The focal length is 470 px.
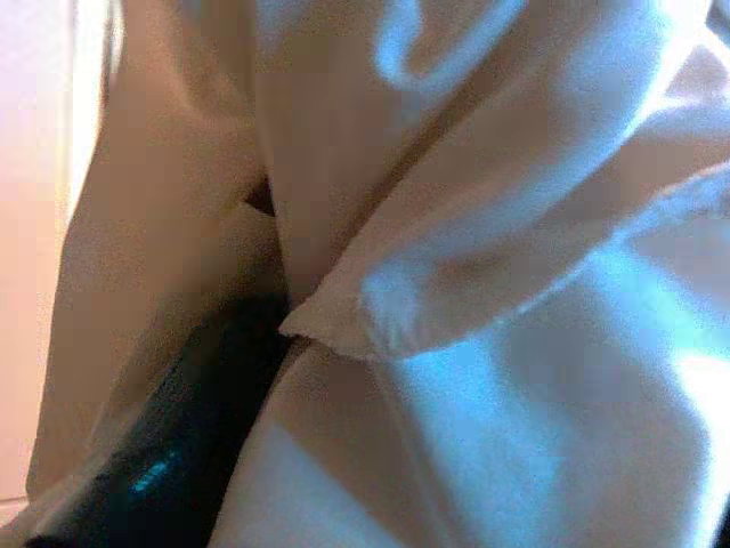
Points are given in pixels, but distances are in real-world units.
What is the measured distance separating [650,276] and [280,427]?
0.053 meters

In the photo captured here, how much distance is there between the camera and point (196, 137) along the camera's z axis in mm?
95

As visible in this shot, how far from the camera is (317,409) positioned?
0.063 metres

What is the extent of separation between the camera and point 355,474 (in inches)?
2.40

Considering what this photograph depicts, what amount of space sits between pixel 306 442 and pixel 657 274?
0.052 metres

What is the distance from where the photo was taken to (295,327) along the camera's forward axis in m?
0.070

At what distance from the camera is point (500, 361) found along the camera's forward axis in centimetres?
6.0

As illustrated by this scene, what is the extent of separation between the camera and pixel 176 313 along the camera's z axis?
0.279ft

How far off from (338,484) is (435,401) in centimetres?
1.8

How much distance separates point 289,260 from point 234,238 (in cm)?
1.2

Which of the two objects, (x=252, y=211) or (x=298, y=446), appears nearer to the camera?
(x=298, y=446)

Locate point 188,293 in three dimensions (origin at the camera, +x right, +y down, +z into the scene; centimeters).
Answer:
(-3.3, 0.4, 8.5)

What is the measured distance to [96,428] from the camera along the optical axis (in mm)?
82

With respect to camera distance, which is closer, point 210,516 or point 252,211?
point 210,516

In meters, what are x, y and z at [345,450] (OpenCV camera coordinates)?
(-0.003, 0.023, 0.061)

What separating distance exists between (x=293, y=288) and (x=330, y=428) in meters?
0.027

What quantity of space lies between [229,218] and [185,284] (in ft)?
0.049

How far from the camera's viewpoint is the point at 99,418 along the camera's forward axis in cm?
8.0

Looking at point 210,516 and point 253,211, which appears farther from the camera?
point 253,211

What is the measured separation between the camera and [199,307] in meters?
0.084

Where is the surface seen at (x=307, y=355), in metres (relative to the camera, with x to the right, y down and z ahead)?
(-0.008, 0.011, 0.063)
